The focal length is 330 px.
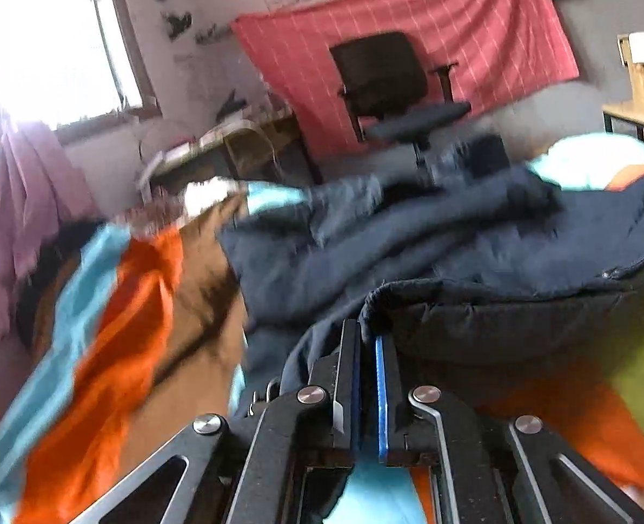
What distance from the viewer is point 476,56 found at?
4.933ft

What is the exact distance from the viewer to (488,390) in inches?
5.59

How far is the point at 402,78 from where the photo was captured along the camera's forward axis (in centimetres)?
152.5

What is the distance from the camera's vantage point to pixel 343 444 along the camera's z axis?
66 millimetres

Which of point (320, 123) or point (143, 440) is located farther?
point (320, 123)

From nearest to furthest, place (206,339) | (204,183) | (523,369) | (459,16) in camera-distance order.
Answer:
(523,369) → (206,339) → (204,183) → (459,16)

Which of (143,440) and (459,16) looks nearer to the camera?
(143,440)

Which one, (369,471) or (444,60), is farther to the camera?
(444,60)

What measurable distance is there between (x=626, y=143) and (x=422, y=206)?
509 millimetres

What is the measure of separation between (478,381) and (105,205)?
3.507 ft

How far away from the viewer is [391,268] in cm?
33.8

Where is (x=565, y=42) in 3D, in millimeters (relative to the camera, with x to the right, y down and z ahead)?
(1463, -1353, 1283)

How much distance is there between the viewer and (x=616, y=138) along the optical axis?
1.453 feet

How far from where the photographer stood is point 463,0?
1.34 m

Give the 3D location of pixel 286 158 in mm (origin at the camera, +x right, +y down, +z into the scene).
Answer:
(-227, -634, 1982)

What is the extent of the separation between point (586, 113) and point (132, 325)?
2.54 metres

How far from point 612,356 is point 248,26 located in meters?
2.12

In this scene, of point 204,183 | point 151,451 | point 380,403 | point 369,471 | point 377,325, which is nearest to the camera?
point 380,403

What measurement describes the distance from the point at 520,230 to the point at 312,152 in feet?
5.65

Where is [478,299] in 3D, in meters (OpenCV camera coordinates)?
(0.059, 0.015, 0.116)

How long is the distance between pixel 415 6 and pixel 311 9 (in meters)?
0.60

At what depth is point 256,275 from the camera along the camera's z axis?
0.43 metres

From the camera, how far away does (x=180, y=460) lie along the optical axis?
0.185 ft
